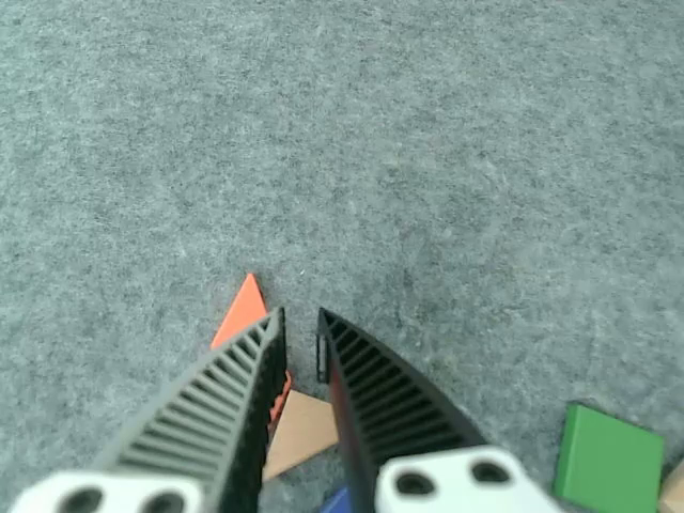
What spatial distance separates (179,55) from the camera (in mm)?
251

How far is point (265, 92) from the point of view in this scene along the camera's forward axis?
24.6cm

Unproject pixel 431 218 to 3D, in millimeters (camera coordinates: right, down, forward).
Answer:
(43, -18, 226)

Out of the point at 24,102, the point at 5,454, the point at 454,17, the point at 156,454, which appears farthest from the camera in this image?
the point at 454,17

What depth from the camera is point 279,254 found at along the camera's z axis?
8.35 inches

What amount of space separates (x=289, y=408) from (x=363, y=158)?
12.3cm

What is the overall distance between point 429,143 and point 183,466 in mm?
200

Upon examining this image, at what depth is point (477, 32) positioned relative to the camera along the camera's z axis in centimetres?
27.7

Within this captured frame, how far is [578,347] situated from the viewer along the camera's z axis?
0.21 meters

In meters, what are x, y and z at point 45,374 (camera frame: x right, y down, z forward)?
(-0.112, 0.044, 0.184)

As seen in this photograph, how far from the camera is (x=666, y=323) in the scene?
0.710 feet

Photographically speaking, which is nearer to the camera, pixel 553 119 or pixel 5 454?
pixel 5 454

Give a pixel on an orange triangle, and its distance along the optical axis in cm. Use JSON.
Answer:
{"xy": [244, 310], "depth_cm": 19.0}

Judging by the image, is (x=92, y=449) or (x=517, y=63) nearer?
(x=92, y=449)

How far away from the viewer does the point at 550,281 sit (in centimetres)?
21.9

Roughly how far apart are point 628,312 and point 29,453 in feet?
0.82

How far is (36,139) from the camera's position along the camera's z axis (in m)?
0.22

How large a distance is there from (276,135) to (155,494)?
0.629ft
